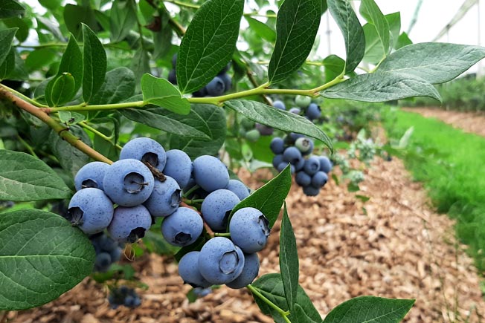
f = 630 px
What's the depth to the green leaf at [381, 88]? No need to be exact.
23 cm
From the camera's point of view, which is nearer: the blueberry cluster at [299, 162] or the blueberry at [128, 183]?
the blueberry
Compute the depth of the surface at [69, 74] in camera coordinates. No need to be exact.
25 cm
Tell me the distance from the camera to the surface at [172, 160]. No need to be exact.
23 cm
